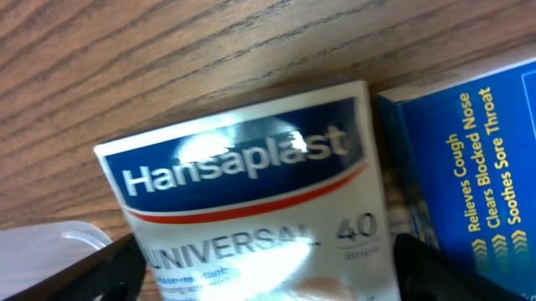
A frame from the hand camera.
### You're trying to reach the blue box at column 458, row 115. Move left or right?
right

